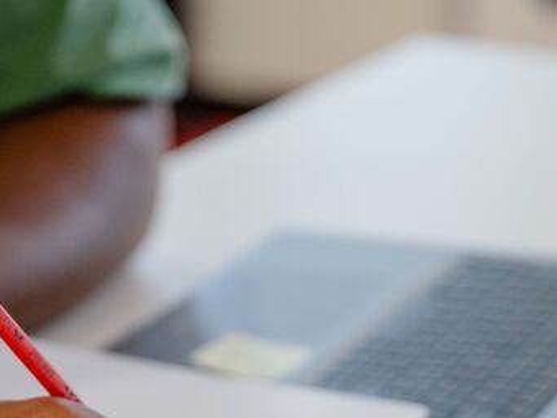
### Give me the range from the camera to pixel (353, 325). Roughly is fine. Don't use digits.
one hundred twenty-seven centimetres

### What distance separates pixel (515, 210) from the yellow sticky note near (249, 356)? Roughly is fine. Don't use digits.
twenty-six centimetres

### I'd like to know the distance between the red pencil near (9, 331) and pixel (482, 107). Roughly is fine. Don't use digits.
sixty-four centimetres

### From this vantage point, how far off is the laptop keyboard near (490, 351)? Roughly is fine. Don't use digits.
one hundred twenty-three centimetres

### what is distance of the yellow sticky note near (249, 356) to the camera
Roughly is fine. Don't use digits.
one hundred twenty-four centimetres

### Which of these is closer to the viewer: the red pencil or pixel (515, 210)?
the red pencil

